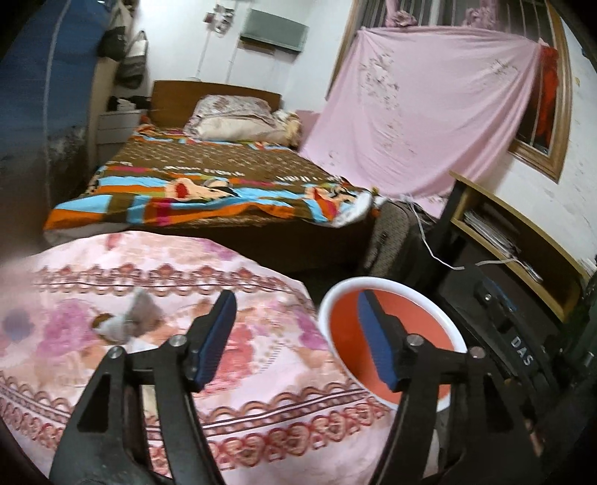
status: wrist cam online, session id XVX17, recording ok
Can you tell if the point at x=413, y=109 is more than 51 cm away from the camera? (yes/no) yes
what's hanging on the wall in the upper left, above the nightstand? dark bags
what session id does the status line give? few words session id XVX17
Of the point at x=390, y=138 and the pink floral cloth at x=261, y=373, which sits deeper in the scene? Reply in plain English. Of the point at x=390, y=138 and the pink floral cloth at x=261, y=373, the more distant from the viewpoint is the point at x=390, y=138.
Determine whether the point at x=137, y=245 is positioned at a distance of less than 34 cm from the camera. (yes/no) yes
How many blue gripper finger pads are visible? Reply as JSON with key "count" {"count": 2}
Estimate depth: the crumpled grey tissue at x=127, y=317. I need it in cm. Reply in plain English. The depth at the crumpled grey tissue at x=127, y=317 is 15.8 cm.
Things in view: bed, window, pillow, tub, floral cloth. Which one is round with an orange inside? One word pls Tub
